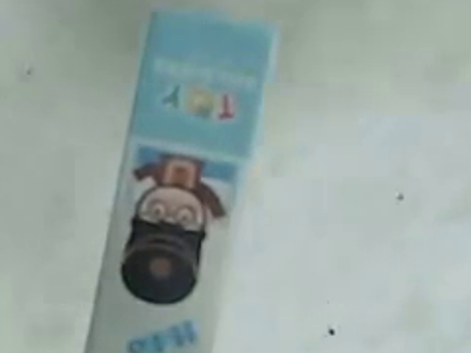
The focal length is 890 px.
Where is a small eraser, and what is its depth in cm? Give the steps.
Pixel: (205, 64)
Edges: (109, 235), (225, 260)
Span in the image = √((225 − 109)² + (260 − 235)²) = 119 px
Actual span ≈ 1.7 cm
Distance = focal length × actual span ÷ span in the image = 890 × 1.7 ÷ 119 = 12.7 cm
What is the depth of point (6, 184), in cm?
18.8
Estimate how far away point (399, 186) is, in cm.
16.9
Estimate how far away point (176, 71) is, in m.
0.124
